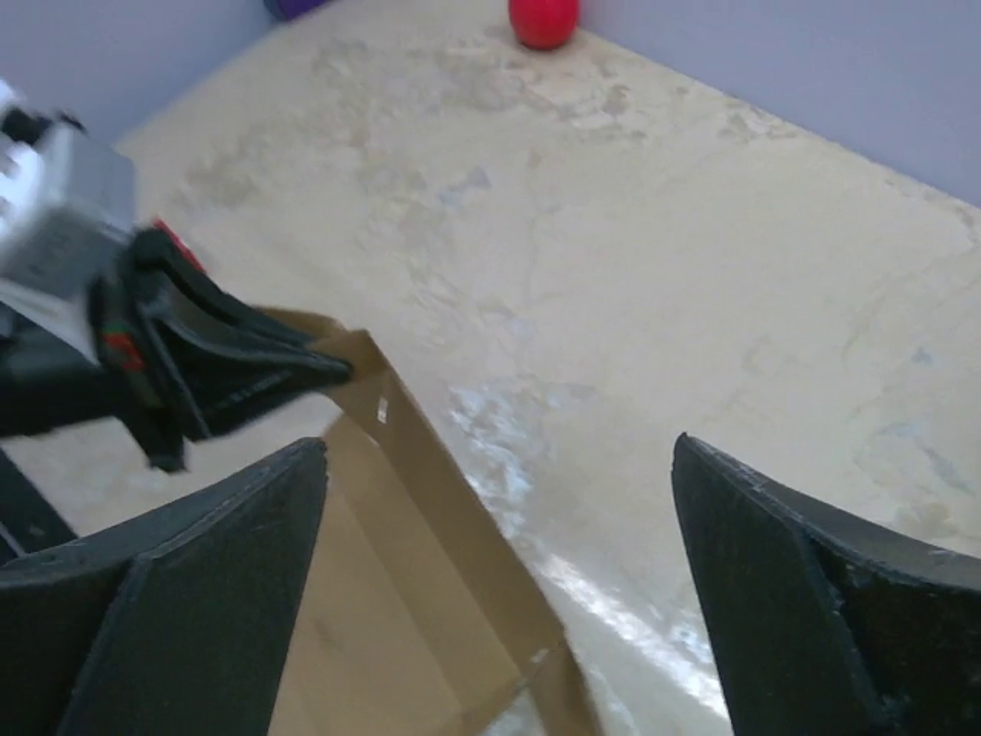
The distance separating the paper box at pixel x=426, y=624 from the fingertips is 12.1 inches.
